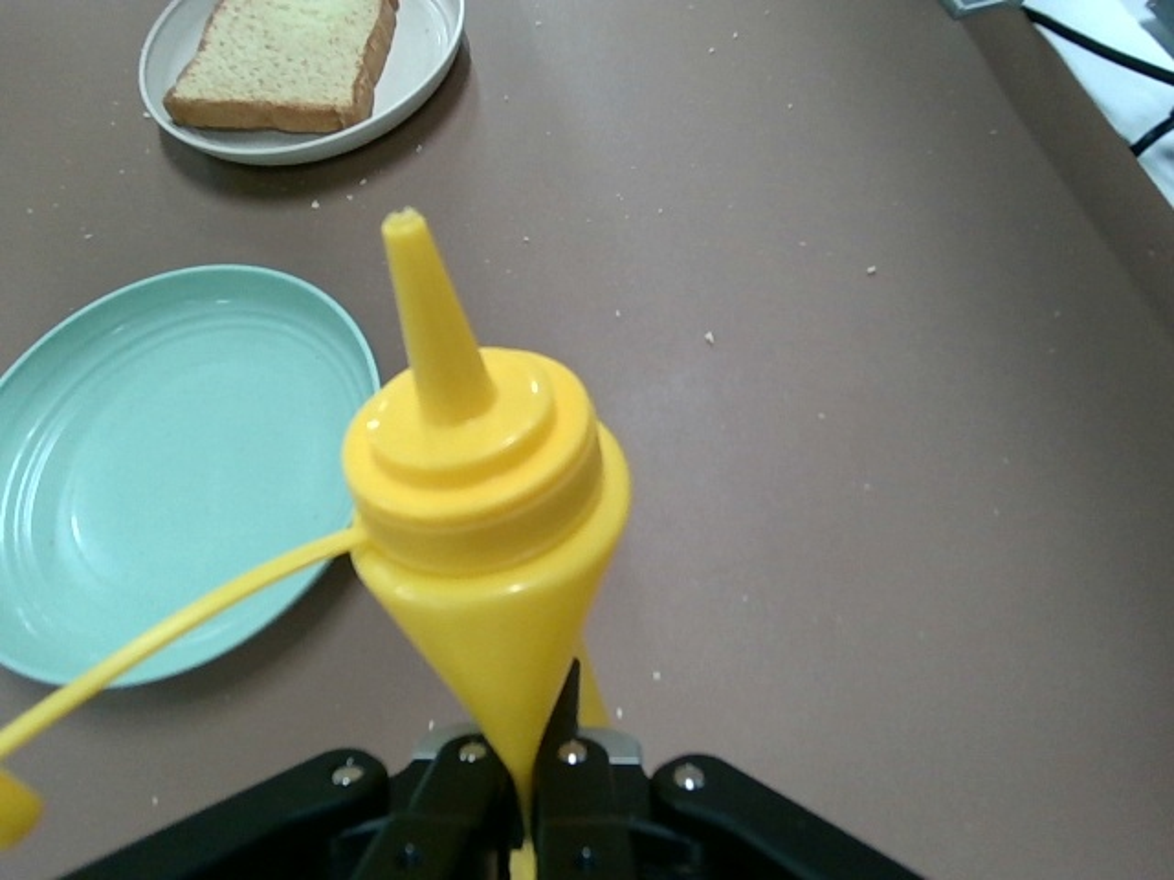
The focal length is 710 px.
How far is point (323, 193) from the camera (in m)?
0.398
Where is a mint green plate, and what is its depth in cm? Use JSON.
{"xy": [173, 422], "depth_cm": 33.8}
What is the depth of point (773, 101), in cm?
39.7
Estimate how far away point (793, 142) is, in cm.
38.3
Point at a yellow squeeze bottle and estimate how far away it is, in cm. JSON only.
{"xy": [487, 477], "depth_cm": 9.3}
